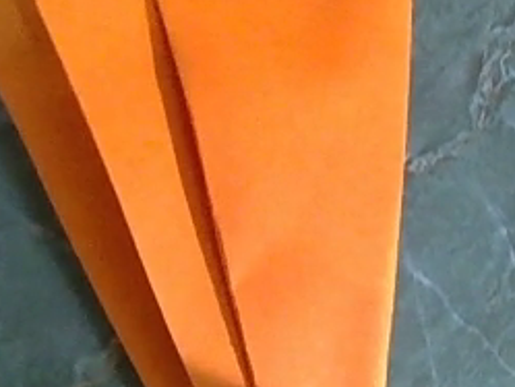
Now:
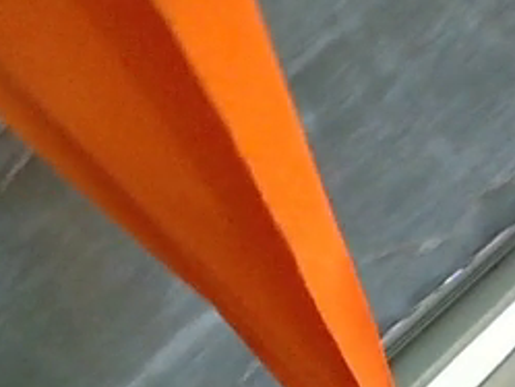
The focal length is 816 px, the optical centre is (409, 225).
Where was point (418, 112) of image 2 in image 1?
out of view
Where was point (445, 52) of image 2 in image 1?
out of view
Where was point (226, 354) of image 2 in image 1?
out of view
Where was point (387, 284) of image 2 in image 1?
out of view
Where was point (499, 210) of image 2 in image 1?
out of view
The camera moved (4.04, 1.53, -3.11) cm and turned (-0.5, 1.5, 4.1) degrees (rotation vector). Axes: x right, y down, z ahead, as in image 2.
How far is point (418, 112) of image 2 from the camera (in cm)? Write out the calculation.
In image 1: out of view, so can't triangulate
Estimated depth ≈ 16.5 cm
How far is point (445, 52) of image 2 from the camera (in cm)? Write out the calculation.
In image 1: out of view, so can't triangulate
Estimated depth ≈ 17.0 cm
